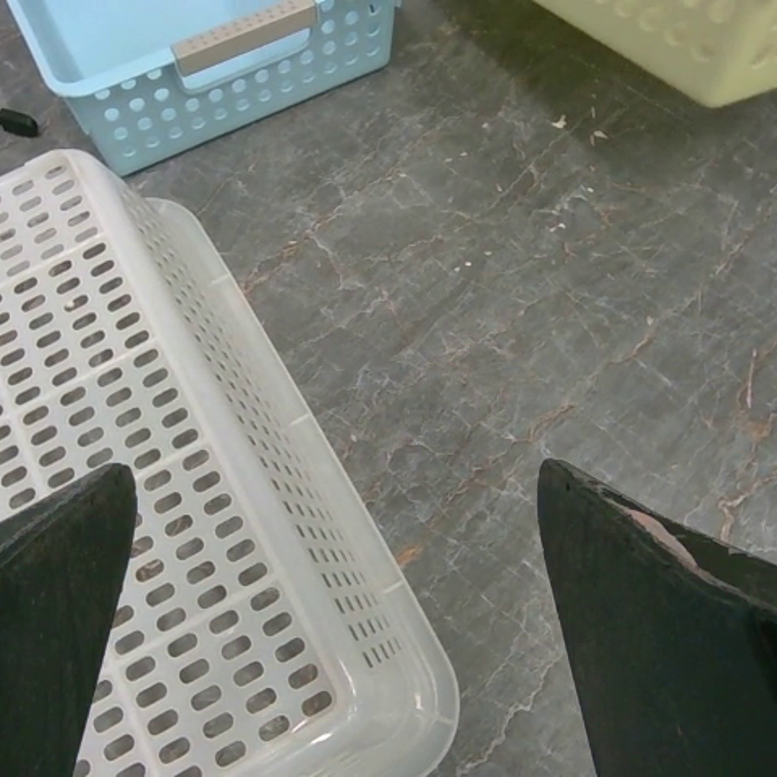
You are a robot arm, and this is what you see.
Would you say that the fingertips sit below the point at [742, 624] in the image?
no
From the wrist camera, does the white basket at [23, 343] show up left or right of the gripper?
left
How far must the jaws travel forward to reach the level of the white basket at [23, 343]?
approx. 4.4 in
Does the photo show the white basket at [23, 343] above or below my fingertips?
above
